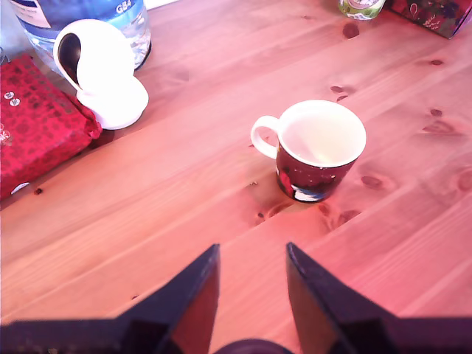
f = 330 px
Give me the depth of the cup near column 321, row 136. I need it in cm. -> 36.0 cm
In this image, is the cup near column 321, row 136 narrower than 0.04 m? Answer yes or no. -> no
